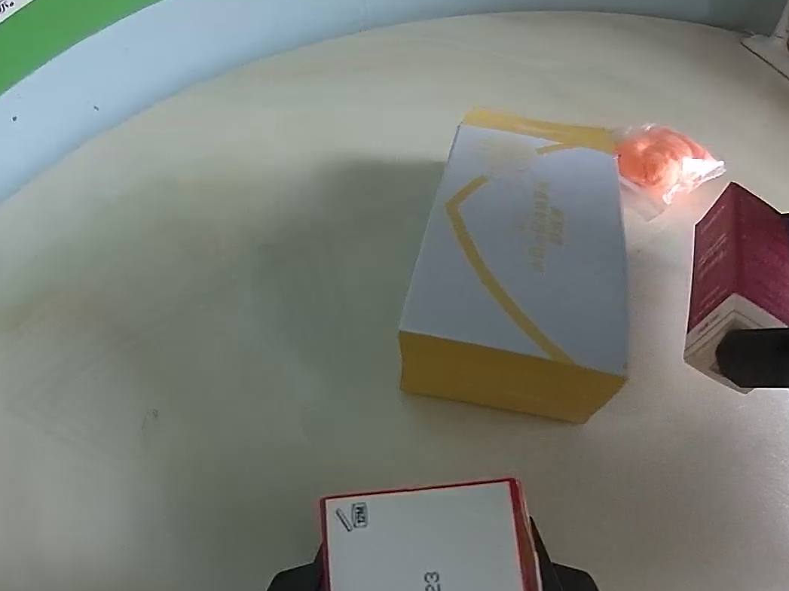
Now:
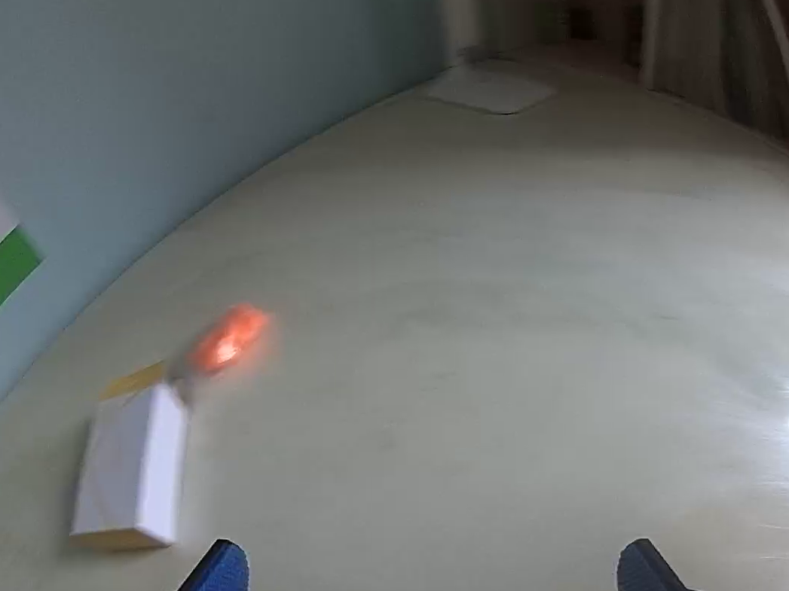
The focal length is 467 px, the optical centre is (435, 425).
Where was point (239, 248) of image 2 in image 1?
[626, 76]
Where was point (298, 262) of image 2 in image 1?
[715, 135]
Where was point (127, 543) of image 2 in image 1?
[530, 380]
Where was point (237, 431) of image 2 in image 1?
hidden
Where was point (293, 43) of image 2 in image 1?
out of view
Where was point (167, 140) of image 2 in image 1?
out of view
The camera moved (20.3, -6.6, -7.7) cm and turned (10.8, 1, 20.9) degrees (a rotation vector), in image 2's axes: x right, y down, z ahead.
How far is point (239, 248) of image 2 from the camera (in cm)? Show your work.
In image 1: (626, 76)
Lens distortion: too large to triangulate
Estimated depth ≈ 34.4 cm
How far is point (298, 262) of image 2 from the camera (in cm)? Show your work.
In image 1: (715, 135)
Lens distortion: too large to triangulate
Estimated depth ≈ 32.2 cm
